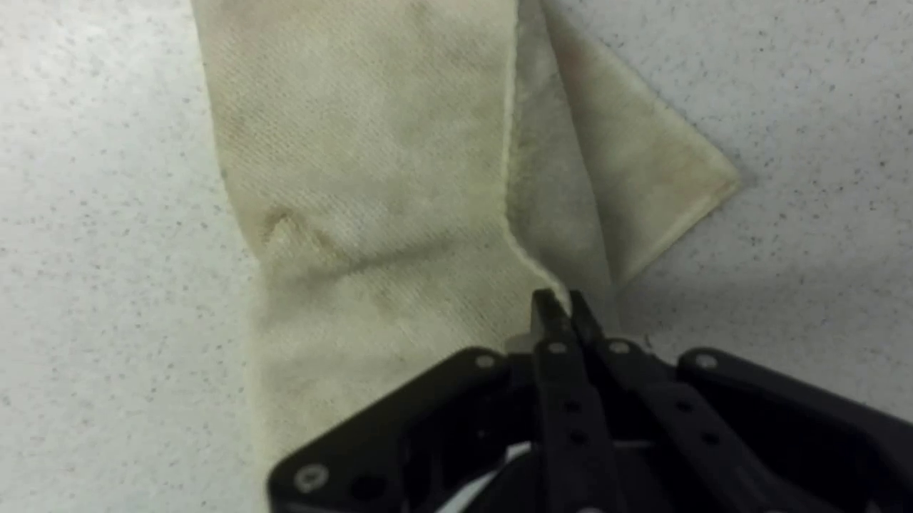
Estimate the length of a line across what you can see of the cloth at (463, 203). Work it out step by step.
True size: about 18.9 cm
Endpoints: (243, 234), (732, 167)
Size in pixels = sqrt((732 - 243)^2 + (234 - 167)^2) = 494 px
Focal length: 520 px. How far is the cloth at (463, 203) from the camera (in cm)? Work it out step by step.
Depth = focal length * true size / size in pixels = 520 * 18.9 / 494 = 19.9 cm
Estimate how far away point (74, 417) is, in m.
0.23
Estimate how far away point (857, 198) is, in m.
0.21
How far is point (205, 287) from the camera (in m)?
0.21
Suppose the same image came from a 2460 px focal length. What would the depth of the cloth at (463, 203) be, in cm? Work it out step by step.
Depth = focal length * true size / size in pixels = 2460 * 18.9 / 494 = 94.1 cm
